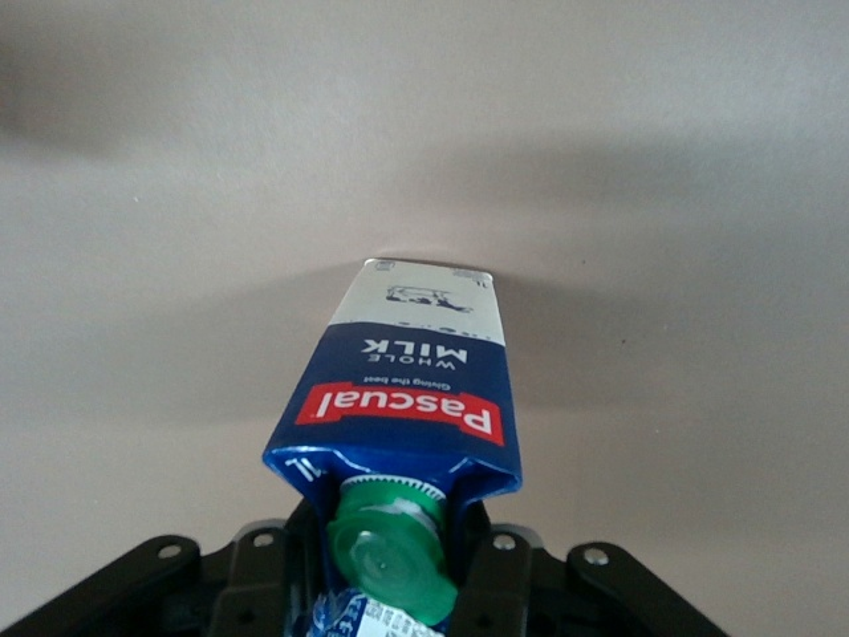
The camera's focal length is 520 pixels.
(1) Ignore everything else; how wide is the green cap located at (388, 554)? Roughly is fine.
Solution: approx. 3 cm
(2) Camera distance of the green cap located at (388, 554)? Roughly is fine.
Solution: approx. 12 cm
